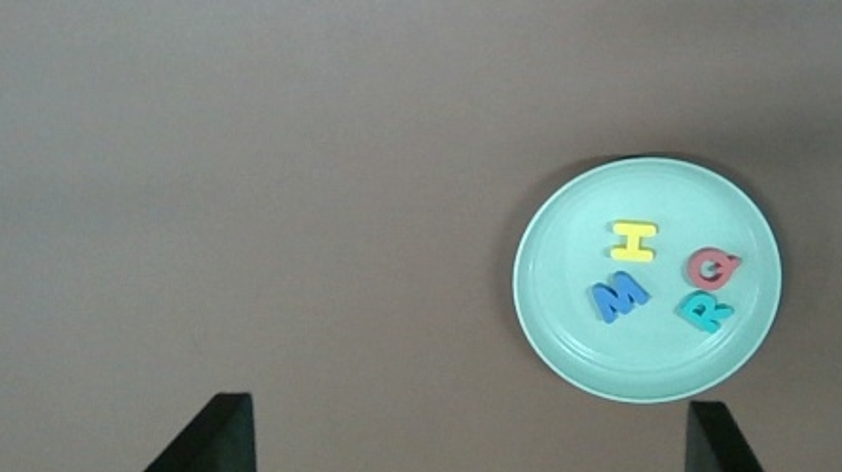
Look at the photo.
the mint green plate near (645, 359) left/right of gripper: Right
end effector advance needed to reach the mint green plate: 413 mm
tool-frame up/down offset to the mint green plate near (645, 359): Down by 134 mm
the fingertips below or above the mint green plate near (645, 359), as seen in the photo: Below
